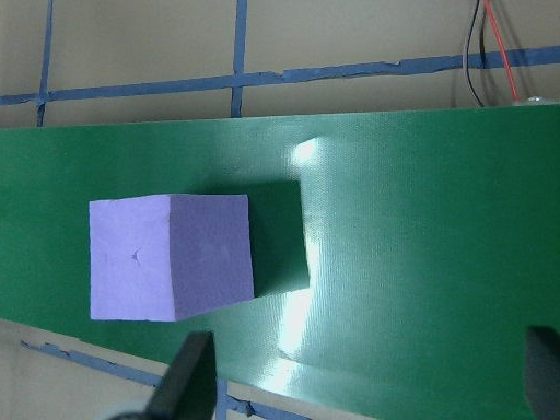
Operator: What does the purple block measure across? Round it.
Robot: 8 cm
